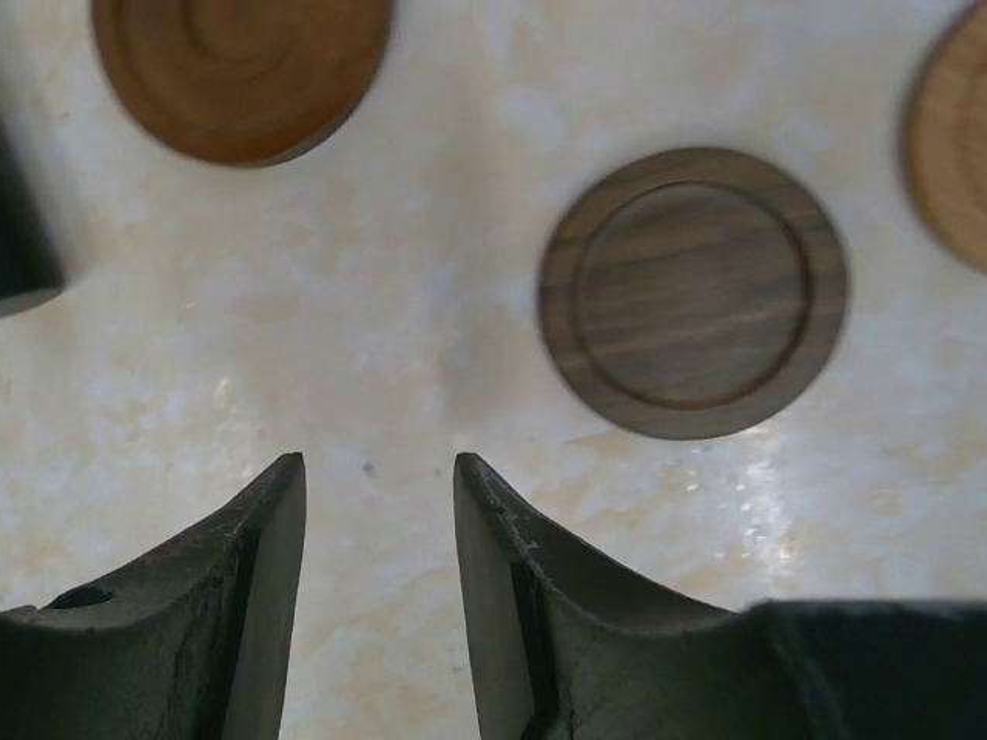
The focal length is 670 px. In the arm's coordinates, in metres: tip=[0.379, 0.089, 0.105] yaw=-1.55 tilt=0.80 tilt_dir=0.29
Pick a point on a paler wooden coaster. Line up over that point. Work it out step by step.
Paler wooden coaster: at (984, 139)
Where the gripper would land: (451, 406)
Error right in the picture ≈ 0.150 m
Error up in the picture ≈ 0.083 m
Picture right, in the arm's axes = (cos(yaw), sin(yaw)) = (cos(-1.55), sin(-1.55)) = (0.021, -1.000)
Picture up, in the arm's axes = (-sin(yaw), cos(yaw)) = (1.000, 0.021)
Move = error right × picture right + error up × picture up = 0.150 × (0.021, -1.000) + 0.083 × (1.000, 0.021) = (0.086, -0.148) m
New position = tip + move = (0.379, 0.089) + (0.086, -0.148) = (0.465, -0.059) m
Distance to move = √(0.086² + (-0.148)²) = 0.171 m
Lined up already (within 0.02 m)? 0.171 ≥ 0.02, so no
